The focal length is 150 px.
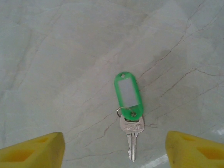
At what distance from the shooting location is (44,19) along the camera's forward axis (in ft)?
0.570

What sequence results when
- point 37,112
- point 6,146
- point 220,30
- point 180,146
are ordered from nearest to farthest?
point 180,146 → point 220,30 → point 37,112 → point 6,146

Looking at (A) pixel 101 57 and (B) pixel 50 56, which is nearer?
(A) pixel 101 57

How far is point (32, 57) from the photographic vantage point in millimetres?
187

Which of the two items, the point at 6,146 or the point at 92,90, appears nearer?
the point at 92,90

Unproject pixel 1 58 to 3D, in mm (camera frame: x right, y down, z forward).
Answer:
(-152, -35, 206)

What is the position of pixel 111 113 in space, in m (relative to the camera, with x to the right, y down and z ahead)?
(0.000, 0.031, 0.161)

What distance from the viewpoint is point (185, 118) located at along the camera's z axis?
137mm

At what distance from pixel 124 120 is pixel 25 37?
0.157 meters

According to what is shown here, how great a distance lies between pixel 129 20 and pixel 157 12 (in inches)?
1.02

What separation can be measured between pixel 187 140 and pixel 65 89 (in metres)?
0.139

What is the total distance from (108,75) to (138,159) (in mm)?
94

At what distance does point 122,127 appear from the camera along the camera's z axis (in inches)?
6.24

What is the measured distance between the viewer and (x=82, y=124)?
17.6 cm

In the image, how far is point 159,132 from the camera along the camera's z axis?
0.482 feet

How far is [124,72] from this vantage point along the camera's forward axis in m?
0.149

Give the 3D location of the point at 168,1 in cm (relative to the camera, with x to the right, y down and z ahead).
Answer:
(4.9, -7.1, 12.9)

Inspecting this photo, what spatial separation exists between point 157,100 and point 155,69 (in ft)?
0.097

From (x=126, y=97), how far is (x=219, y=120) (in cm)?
8.2

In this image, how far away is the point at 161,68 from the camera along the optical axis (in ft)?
0.453

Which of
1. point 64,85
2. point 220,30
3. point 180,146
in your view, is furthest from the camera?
point 64,85

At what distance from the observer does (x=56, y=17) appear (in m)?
0.168

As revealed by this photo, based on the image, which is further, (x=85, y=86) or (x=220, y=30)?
(x=85, y=86)
